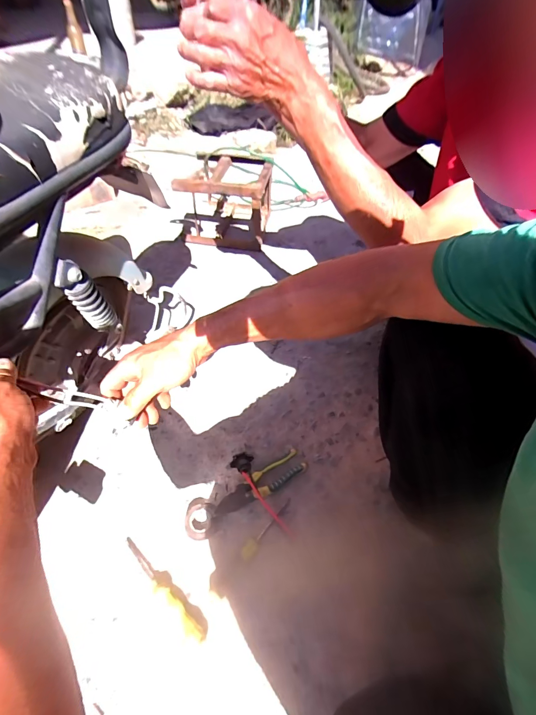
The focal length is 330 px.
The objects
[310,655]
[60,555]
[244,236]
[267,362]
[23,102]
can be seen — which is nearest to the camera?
[23,102]

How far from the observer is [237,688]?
1.530 ft

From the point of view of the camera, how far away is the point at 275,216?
1341 millimetres

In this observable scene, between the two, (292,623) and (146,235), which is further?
(146,235)

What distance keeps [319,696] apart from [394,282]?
0.58 meters

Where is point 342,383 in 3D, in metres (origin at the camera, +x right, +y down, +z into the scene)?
(0.177, 0.061, 0.794)

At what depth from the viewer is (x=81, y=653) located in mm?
481

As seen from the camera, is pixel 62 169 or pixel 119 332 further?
pixel 119 332

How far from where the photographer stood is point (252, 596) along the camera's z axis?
1.758 ft

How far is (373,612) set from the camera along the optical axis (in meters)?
0.55

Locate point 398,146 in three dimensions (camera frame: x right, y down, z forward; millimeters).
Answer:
(229, -371, 587)

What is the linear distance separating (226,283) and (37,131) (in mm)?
751

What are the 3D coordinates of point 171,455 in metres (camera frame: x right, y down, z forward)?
(-0.195, 0.198, 0.677)

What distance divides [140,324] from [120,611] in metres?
0.68

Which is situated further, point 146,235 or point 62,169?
point 146,235

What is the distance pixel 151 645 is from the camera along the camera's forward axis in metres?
0.49

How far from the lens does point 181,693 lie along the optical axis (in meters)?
0.46

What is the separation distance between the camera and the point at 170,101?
6.746ft

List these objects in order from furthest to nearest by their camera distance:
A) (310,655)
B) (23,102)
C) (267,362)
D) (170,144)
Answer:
(170,144) → (267,362) → (310,655) → (23,102)

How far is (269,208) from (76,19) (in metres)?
1.80

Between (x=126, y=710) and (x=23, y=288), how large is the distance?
1.848 ft

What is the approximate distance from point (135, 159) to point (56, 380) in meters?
1.39

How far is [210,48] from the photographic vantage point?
373 millimetres
